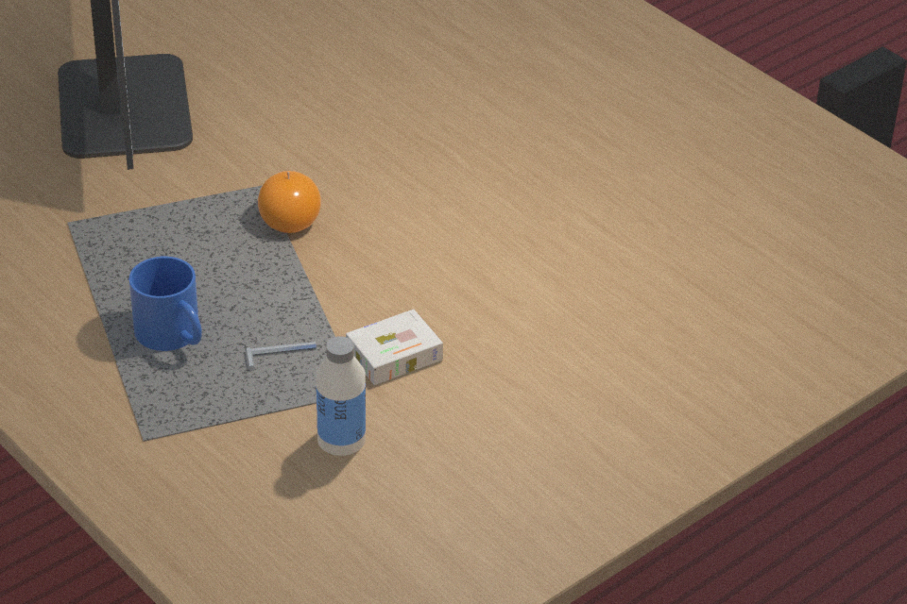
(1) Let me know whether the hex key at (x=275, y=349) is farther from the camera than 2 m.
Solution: yes
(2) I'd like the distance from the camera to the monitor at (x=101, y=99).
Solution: about 2.82 m
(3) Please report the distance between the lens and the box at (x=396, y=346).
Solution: about 2.47 m
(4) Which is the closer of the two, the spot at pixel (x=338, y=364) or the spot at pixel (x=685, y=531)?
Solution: the spot at pixel (x=338, y=364)
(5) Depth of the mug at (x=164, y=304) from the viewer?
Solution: about 2.45 m
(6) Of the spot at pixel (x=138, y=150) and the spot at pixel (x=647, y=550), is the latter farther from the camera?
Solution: no
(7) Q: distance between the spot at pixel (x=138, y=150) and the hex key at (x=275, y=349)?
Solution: about 0.44 m
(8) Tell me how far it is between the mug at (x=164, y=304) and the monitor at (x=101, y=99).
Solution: about 0.48 m
